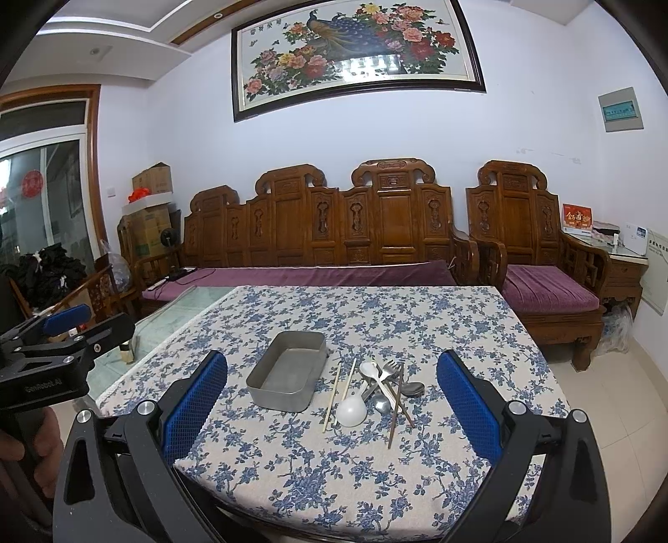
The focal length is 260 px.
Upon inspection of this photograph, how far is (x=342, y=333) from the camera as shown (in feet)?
2.262

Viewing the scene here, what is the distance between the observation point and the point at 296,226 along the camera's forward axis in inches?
66.73

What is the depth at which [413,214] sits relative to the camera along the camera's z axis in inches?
58.05

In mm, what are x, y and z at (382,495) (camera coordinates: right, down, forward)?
(70, 299, 264)

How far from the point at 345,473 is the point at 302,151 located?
5.768 ft

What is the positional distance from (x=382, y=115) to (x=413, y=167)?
0.406 m

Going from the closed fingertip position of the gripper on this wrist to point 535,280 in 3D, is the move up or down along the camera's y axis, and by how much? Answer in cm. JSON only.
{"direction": "up", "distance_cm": 4.3}

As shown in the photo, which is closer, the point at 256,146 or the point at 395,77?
the point at 395,77

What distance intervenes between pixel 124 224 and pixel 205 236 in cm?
78.5

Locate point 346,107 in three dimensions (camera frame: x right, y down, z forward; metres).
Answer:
(0.091, -1.145, 1.408)

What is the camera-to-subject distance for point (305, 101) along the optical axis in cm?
144.4

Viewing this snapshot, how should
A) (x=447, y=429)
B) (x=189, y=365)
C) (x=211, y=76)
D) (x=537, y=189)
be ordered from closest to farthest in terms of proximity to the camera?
1. (x=447, y=429)
2. (x=189, y=365)
3. (x=537, y=189)
4. (x=211, y=76)

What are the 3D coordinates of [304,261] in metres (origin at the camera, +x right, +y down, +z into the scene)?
(-0.185, -0.139, 1.704)

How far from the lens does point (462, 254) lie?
3.684 feet

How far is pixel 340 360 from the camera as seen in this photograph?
58.2 cm

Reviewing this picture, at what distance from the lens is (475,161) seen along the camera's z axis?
1304 mm

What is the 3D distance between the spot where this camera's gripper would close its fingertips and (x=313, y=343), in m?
0.505

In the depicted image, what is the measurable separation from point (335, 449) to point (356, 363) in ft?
0.759

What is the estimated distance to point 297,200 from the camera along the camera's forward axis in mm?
1671

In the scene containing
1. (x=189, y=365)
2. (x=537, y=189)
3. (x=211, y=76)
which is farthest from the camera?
(x=211, y=76)

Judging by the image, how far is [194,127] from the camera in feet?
5.637

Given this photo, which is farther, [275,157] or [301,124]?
[275,157]

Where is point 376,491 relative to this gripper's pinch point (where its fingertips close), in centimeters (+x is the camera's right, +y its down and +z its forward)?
(6.1, 26.0, 14.3)

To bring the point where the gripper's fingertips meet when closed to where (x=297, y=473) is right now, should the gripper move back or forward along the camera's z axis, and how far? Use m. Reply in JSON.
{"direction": "forward", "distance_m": 0.184}

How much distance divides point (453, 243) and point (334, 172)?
34.64 inches

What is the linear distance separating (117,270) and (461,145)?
2.629m

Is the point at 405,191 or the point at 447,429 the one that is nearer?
the point at 447,429
